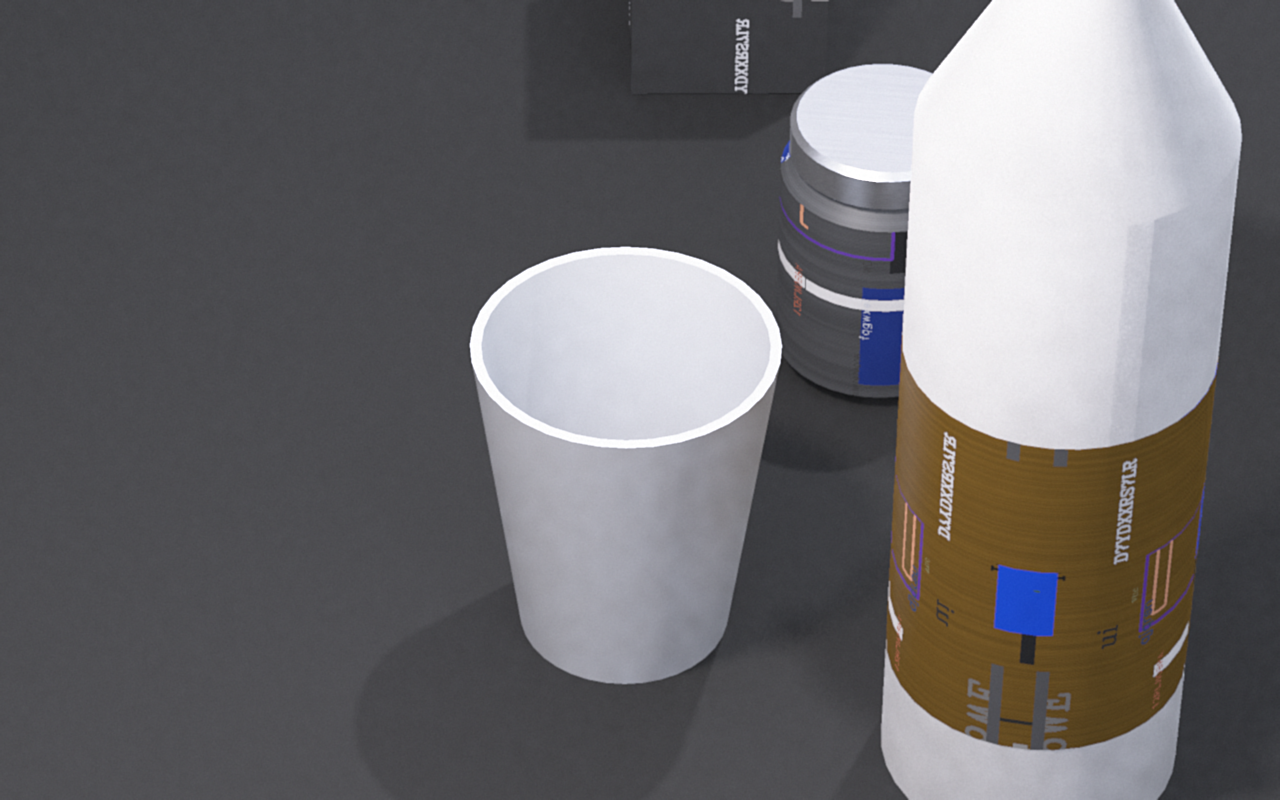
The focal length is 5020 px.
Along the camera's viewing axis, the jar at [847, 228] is 1.57 m out.
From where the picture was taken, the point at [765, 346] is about 1.48 m away.
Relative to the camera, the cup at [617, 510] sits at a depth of 1.46 m.
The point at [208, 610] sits 1.54 m from the camera.
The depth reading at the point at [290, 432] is 1.61 m.
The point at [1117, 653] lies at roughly 1.42 m from the camera.
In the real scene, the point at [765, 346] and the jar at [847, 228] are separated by 0.10 m, point to point.
